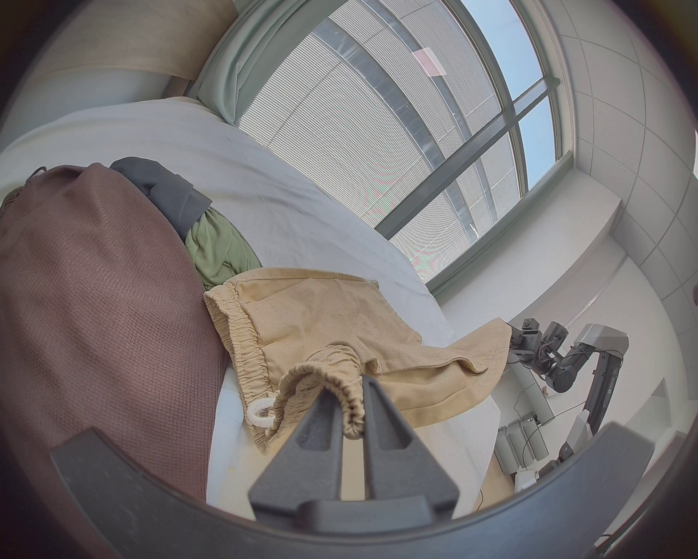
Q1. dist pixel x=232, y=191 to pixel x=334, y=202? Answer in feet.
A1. 2.4

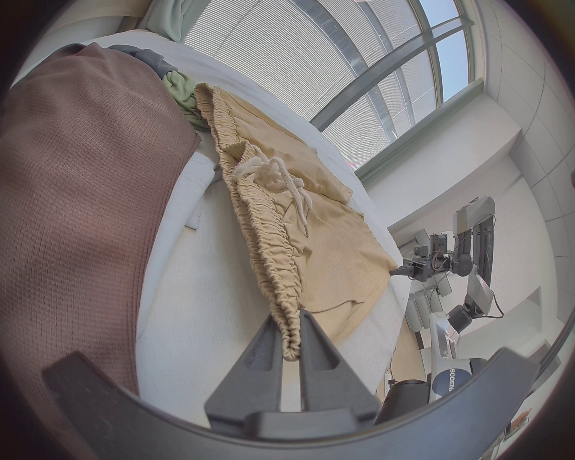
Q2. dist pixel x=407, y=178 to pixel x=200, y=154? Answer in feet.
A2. 7.3

